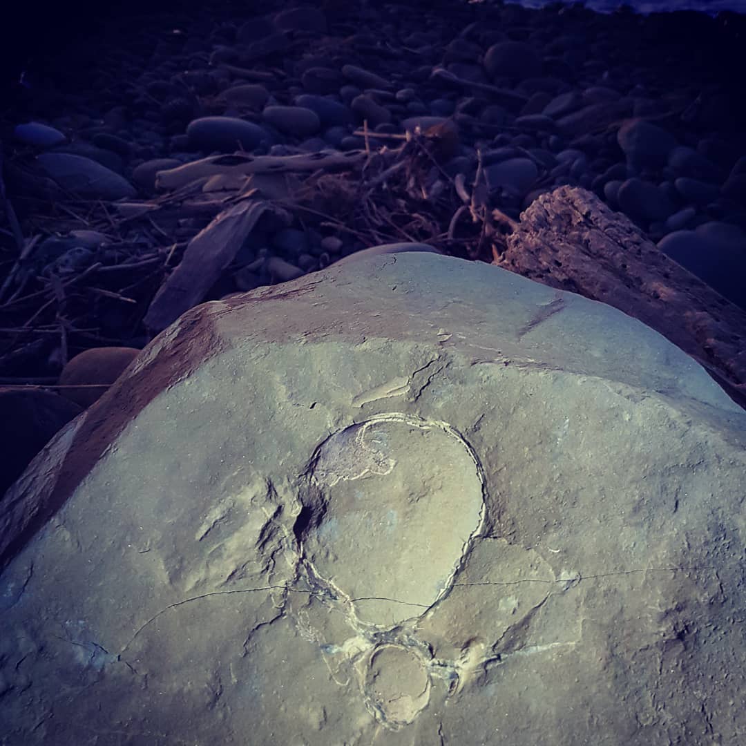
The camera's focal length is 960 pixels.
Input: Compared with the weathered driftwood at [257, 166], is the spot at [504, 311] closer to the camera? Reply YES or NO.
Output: YES
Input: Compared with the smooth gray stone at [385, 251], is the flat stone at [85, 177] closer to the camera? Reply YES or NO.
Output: NO
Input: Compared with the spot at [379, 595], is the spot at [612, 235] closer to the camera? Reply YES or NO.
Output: NO
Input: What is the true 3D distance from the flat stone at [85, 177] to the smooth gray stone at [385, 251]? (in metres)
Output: 0.75
